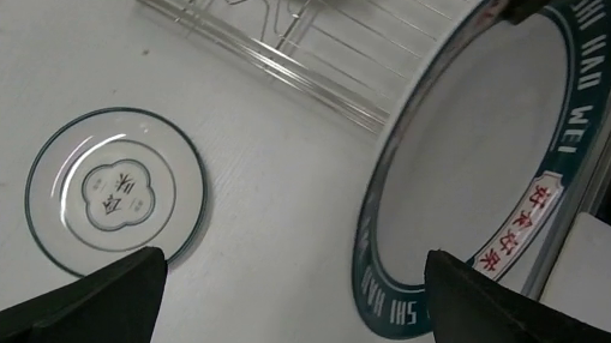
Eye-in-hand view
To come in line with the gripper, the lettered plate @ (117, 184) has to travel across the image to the right.
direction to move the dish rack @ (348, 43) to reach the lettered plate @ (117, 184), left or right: left
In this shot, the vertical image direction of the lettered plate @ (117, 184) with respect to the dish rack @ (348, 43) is down.
